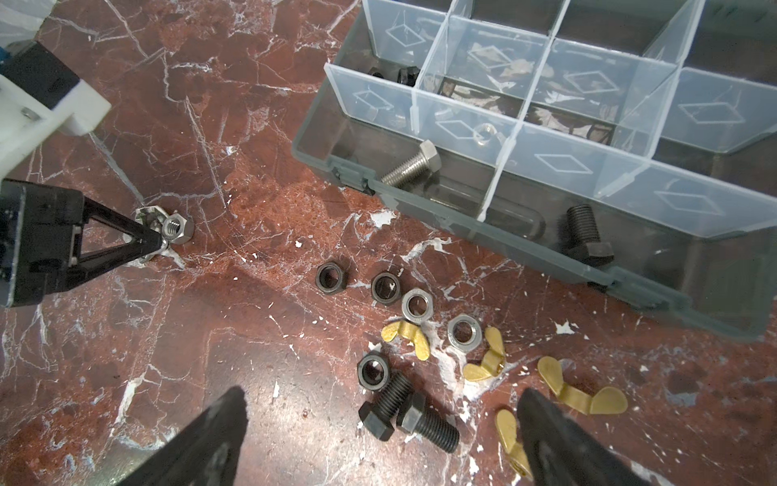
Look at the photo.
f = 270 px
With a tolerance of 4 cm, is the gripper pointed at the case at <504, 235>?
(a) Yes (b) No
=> (b) No
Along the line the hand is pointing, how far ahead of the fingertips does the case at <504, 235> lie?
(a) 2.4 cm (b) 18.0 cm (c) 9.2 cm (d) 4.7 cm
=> (c) 9.2 cm
